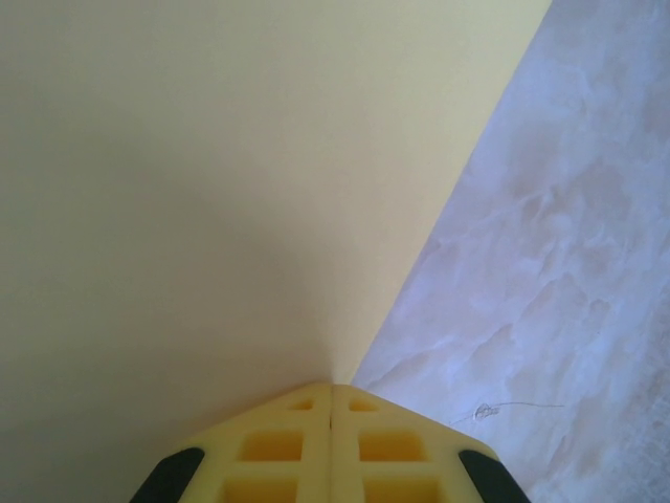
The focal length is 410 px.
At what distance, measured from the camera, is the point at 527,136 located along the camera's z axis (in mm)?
109

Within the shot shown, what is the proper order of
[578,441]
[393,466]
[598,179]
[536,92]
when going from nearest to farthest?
[393,466]
[536,92]
[598,179]
[578,441]

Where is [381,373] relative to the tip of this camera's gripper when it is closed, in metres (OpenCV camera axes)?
(0.012, -0.005, 0.008)

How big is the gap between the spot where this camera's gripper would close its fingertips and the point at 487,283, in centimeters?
5.6

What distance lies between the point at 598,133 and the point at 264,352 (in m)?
0.122

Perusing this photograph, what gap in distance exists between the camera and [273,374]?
0.084m

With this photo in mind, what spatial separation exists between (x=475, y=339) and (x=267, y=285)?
0.072 metres

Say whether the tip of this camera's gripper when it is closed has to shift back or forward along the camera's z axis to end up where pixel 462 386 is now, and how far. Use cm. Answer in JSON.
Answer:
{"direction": "forward", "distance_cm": 2.9}

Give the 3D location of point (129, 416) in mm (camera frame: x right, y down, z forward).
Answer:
(-34, 28, 70)

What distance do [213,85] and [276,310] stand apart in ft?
0.136

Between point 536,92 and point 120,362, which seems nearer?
point 120,362

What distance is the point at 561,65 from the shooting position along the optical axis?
0.356 feet

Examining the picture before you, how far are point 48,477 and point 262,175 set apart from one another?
0.060 metres

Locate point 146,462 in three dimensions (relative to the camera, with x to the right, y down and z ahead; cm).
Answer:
(-3.3, 3.8, 7.4)

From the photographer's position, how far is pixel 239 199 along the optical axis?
70 millimetres

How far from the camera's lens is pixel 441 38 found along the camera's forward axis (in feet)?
0.277

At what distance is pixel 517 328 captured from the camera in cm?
13.2

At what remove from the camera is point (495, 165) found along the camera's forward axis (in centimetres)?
10.5

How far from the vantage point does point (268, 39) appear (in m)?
0.066

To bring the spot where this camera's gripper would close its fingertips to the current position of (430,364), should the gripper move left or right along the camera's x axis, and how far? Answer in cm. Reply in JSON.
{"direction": "right", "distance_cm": 2.7}

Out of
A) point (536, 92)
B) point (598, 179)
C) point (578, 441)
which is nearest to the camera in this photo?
point (536, 92)

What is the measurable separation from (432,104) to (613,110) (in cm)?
8.1

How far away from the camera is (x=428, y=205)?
95mm

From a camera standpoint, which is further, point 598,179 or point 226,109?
point 598,179

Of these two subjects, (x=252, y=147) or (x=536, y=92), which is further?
(x=536, y=92)

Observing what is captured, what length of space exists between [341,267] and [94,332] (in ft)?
0.152

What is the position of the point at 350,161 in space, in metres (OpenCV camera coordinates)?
(0.004, -0.018, 0.080)
